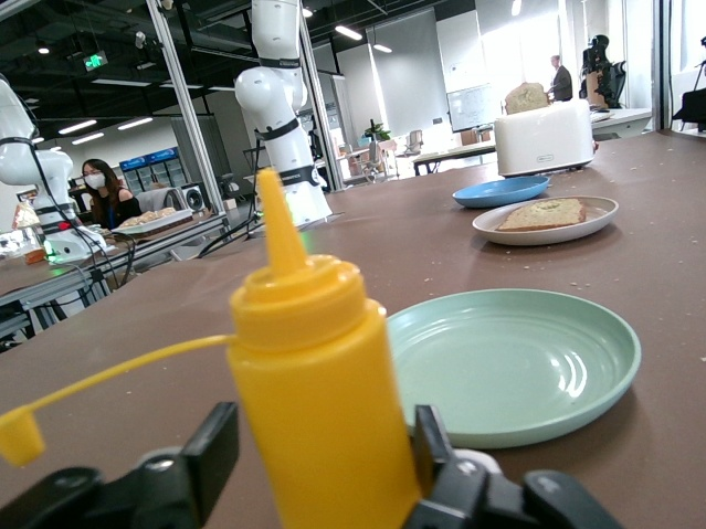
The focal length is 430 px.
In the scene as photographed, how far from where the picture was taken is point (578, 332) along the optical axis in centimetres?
32.1

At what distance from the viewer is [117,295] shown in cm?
81.9

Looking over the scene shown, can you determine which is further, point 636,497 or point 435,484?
point 636,497

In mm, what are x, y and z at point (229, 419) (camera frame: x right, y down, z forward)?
(-43, 54, 148)

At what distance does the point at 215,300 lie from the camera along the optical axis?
65.0 centimetres

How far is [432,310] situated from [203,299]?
412 millimetres

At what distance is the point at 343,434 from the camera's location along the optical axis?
11.1 centimetres

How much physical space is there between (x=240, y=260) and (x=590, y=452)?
0.766 metres

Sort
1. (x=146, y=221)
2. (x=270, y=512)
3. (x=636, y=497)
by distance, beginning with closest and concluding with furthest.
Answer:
(x=636, y=497) < (x=270, y=512) < (x=146, y=221)

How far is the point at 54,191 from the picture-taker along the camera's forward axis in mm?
1459

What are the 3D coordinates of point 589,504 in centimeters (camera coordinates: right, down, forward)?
(5.4, 5.4, 9.5)

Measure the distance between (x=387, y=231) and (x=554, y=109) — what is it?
1.822 ft

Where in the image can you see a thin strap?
[111, 370]

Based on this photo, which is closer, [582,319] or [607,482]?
[607,482]

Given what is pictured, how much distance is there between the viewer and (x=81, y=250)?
4.896 feet

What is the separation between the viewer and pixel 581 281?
0.434 meters

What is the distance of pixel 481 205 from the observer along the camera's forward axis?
86.7 centimetres

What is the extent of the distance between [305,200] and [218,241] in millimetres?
246
